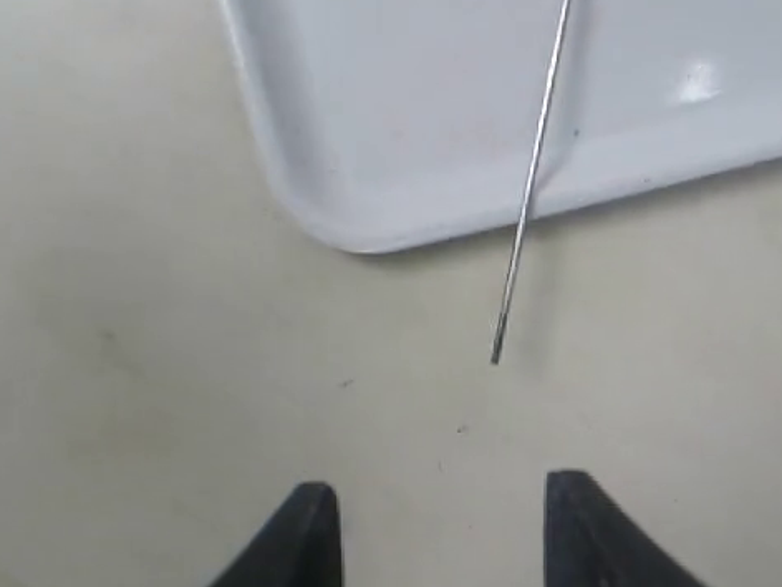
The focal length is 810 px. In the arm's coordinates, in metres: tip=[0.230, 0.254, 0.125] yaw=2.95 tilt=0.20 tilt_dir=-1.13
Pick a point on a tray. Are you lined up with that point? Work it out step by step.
Tray: pixel (393, 70)
Going straight down, the gripper lands at: (484, 348)
Gap right in the picture ≈ -0.029 m
Gap up in the picture ≈ 0.082 m
Picture right, in the arm's axes = (cos(yaw), sin(yaw)) = (cos(2.95), sin(2.95)) = (-0.982, 0.190)
Picture up, in the arm's axes = (-sin(yaw), cos(yaw)) = (-0.190, -0.982)
Move = gap right × picture right + gap up × picture up = -0.029 × (-0.982, 0.190) + 0.082 × (-0.190, -0.982) = (0.013, -0.086) m
Goal = tip + move = (0.230, 0.254) + (0.013, -0.086) = (0.243, 0.168) m
Length of the move = √(0.013² + (-0.086)²) = 0.087 m
Lined up (within 0.02 m)? 0.087 ≥ 0.02, so no
